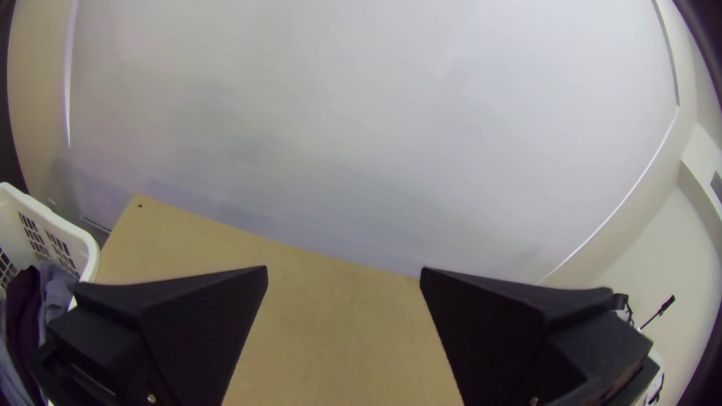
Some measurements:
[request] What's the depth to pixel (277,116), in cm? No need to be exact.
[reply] 43
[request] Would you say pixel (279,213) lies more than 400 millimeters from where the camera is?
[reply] yes
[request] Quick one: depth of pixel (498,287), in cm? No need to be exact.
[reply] 6
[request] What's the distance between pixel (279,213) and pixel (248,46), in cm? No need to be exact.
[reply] 36
